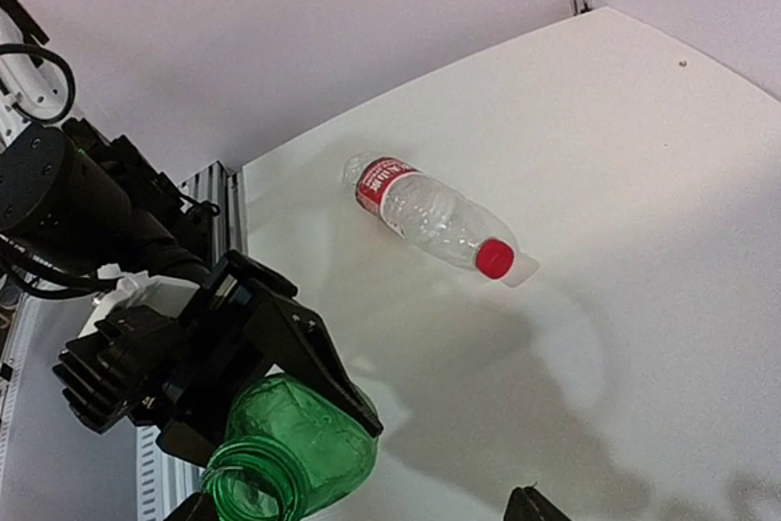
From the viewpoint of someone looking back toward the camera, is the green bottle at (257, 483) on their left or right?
right
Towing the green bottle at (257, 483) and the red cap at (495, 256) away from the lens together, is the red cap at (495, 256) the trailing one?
no
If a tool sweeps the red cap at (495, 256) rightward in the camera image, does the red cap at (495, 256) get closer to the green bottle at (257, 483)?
no
